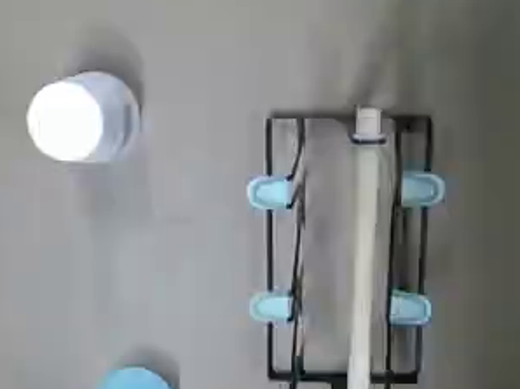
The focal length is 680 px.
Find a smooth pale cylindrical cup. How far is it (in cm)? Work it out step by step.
Location: (82, 117)
Edge pixels: (83, 74), (83, 161)
Span in pixels = 161 - 74 = 87 px
Real span ≈ 6.6 cm
Distance = focal length · real span / span in pixels = 680 · 6.6 / 87 = 51.6 cm
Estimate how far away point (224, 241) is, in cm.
58.3
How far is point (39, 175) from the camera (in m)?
0.58
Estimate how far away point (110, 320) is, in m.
0.61
